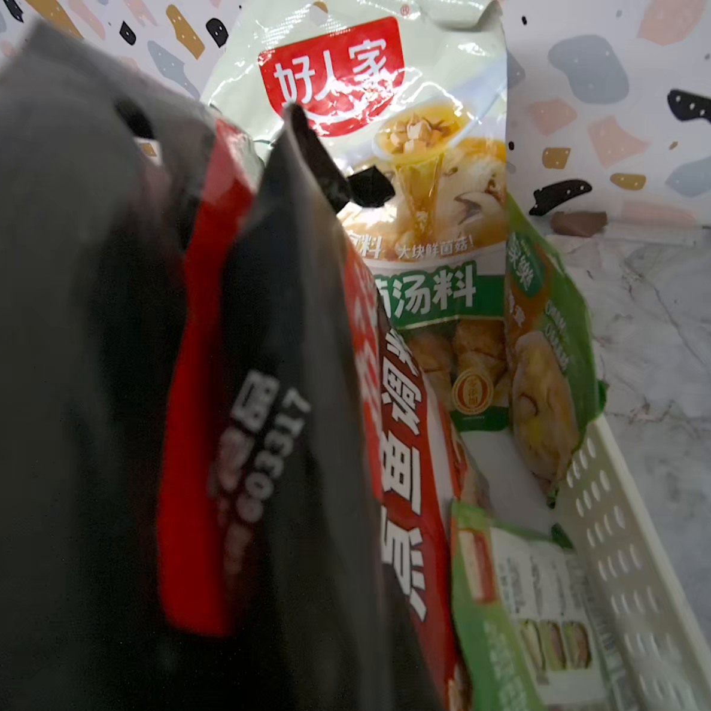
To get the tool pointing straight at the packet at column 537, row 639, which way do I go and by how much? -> right by 6.8 centimeters and down by 8.1 centimeters
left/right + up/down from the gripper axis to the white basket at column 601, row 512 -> right by 11.2 centimeters and down by 6.2 centimeters
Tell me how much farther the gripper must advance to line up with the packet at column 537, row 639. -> ~3.6 centimeters
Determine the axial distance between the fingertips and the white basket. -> ~8.1 centimeters
